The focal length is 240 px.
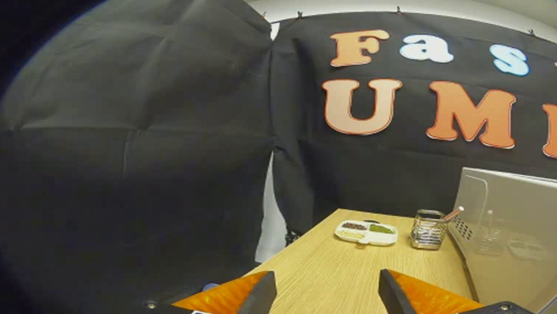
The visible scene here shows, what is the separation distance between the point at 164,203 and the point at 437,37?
128.8 centimetres

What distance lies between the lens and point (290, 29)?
1140 millimetres

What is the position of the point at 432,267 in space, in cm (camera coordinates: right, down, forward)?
(31.5, 25.9, 36.1)

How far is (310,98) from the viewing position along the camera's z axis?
1.070m

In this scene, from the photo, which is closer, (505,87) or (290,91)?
(505,87)

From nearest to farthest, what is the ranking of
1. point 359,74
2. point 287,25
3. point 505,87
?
point 505,87 < point 359,74 < point 287,25

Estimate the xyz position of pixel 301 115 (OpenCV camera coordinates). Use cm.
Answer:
(10.4, -23.0, 111.3)

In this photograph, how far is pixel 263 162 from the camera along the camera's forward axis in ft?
3.748

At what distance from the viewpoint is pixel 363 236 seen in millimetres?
538

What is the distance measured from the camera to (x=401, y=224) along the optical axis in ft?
2.204

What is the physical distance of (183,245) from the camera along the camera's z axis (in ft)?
2.459

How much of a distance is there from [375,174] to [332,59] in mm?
632

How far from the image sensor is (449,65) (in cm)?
69.5

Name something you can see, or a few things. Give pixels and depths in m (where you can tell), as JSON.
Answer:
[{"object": "divided dish", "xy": [366, 232], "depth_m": 0.564}, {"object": "wooden table", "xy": [332, 296], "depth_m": 0.299}, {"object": "swung-open microwave door", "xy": [544, 229]}, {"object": "small jar", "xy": [428, 229], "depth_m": 0.461}]

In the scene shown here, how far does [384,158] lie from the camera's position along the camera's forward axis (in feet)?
2.738

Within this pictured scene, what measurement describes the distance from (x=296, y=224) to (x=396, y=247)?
682 millimetres

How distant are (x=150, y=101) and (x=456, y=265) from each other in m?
0.956

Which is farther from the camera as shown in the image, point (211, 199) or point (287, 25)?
point (287, 25)
